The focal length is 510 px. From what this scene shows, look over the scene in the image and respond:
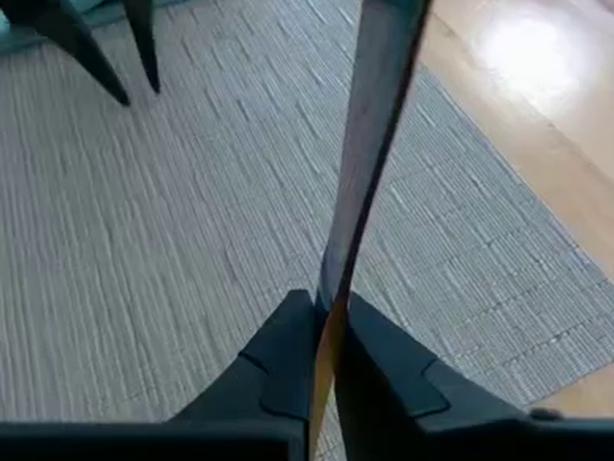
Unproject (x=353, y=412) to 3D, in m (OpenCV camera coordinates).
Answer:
(0.007, 0.029, 0.082)

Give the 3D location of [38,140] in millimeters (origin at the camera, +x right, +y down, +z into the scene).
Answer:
(-168, -56, 314)

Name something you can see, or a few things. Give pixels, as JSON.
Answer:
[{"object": "utensil", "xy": [334, 271]}]

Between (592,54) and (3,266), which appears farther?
(592,54)

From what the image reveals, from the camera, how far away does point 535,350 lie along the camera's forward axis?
9.37 inches

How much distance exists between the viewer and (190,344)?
24.1cm

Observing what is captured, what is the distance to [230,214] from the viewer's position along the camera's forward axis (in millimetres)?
281

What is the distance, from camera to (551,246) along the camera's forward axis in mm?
268

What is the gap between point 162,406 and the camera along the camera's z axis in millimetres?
225

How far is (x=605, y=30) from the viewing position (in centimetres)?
36.4

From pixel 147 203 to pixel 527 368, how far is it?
0.688ft

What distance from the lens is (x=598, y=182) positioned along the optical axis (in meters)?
0.29

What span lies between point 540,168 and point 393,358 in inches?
10.16

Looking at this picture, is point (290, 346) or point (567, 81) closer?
point (290, 346)

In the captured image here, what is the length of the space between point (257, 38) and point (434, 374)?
1.097ft

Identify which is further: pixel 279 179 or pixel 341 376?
pixel 279 179

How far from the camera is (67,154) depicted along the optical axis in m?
0.31

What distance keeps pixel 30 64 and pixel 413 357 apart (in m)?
0.38
